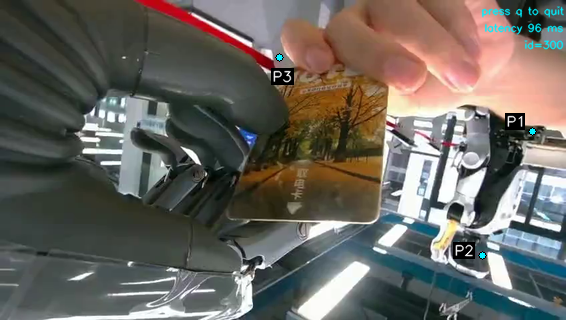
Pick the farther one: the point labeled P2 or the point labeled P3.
the point labeled P2
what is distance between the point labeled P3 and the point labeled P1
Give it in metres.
1.28 metres
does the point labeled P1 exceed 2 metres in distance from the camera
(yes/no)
no
